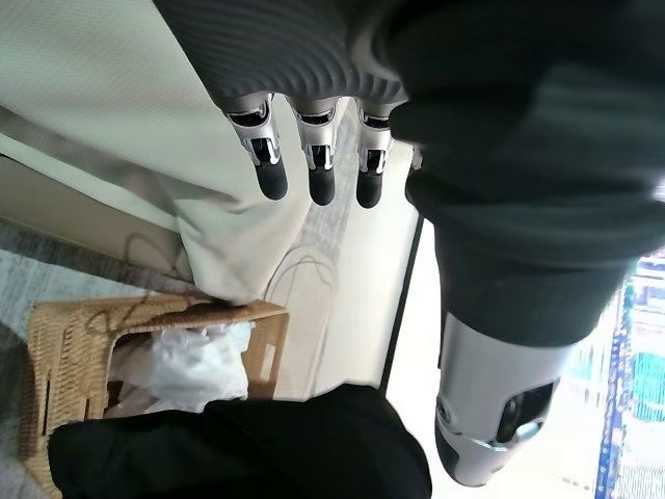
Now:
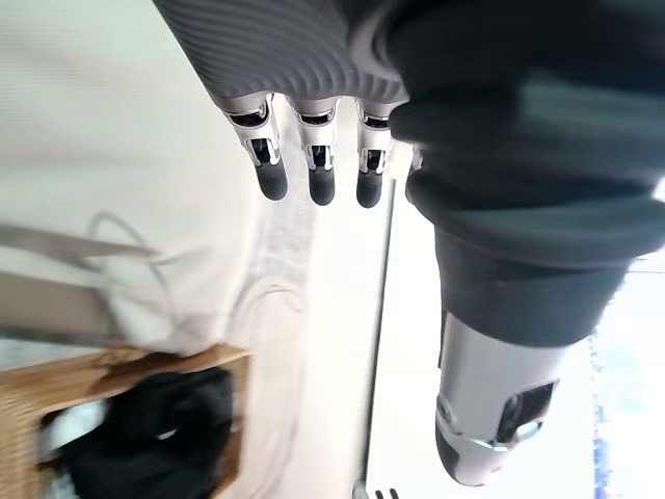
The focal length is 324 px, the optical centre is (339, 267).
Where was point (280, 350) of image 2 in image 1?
[306, 318]
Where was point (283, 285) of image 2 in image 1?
[316, 257]
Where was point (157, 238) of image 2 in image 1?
[235, 189]
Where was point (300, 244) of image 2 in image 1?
[335, 219]
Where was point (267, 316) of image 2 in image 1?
[298, 284]
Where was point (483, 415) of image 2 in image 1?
on the gripper
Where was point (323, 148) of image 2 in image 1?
on the gripper
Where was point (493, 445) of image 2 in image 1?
on the gripper
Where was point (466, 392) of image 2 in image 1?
on the gripper
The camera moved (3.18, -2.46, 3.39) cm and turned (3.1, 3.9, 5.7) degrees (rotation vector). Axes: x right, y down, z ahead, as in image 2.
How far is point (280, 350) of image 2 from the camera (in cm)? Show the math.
In image 1: (306, 318)
Lens distortion: small
Corrected for the turn = (306, 318) rotated by (-3.1, -3.9, -5.7) degrees = (289, 341)
Parallax in x = 289 - 280 = 9 px, too small to triangulate
Depth by eye ≈ 116.9 cm
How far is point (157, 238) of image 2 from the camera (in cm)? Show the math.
In image 1: (235, 189)
Lens distortion: small
Corrected for the turn = (235, 189) rotated by (-3.1, -3.9, -5.7) degrees = (205, 217)
Parallax in x = 205 - 157 = 48 px
Pixels from centre = 205 - 339 = -134 px
Depth = (focal length · move right - pixels from centre · move ahead) / parallax = (324 · 3.18 - (-134) · 3.39) / 48 = (1030.32 - (-454.26)) / 48 = 1484.58 / 48 = 30.9 cm
